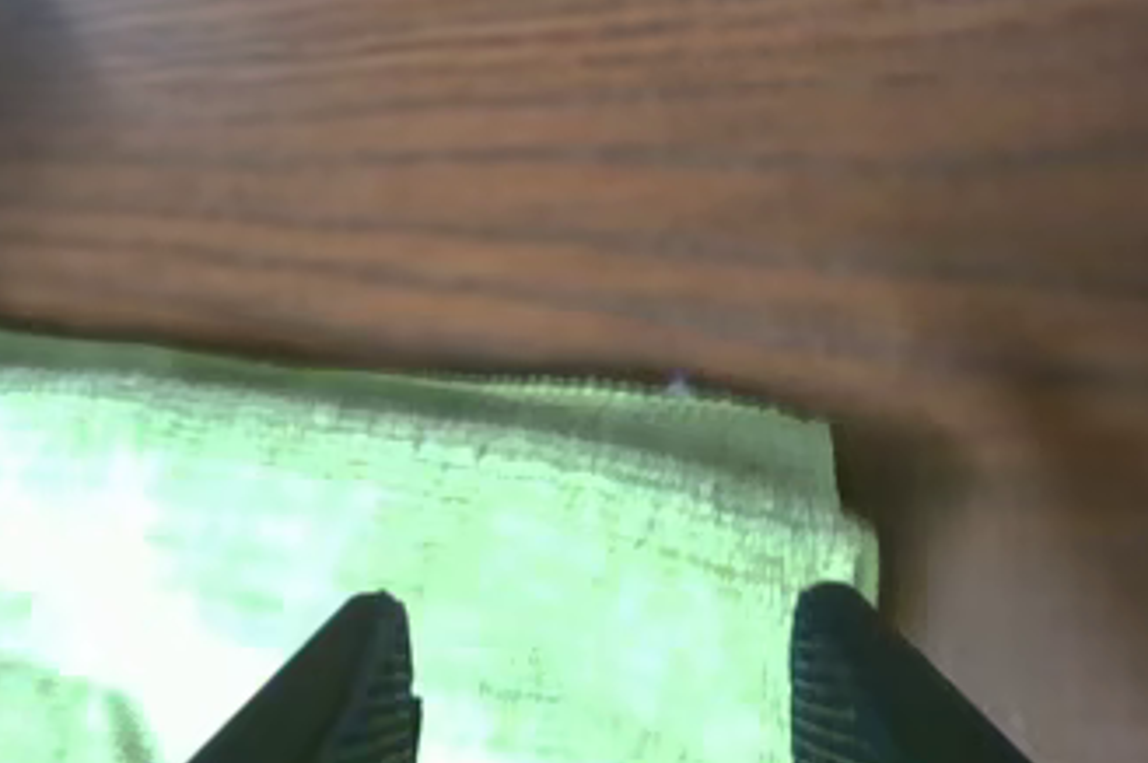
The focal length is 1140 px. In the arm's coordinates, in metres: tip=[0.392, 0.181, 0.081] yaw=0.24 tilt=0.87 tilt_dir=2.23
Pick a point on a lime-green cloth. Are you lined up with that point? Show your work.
Lime-green cloth: at (12, 537)
Going straight down, the gripper lands at: (846, 679)
Offset right in the image ≈ -0.163 m
Offset up in the image ≈ 0.024 m
Image right, in the arm's axes = (cos(yaw), sin(yaw)) = (cos(0.24), sin(0.24)) = (0.971, 0.238)
Image up, in the arm's axes = (-sin(yaw), cos(yaw)) = (-0.238, 0.971)
Move = offset right × image right + offset up × image up = -0.163 × (0.971, 0.238) + 0.024 × (-0.238, 0.971) = (-0.164, -0.015) m
Target = tip + move = (0.392, 0.181) + (-0.164, -0.015) = (0.228, 0.166) m
Length of the move = √((-0.164)² + (-0.015)²) = 0.165 m
Lined up (within 0.02 m)? 0.165 ≥ 0.02, so no
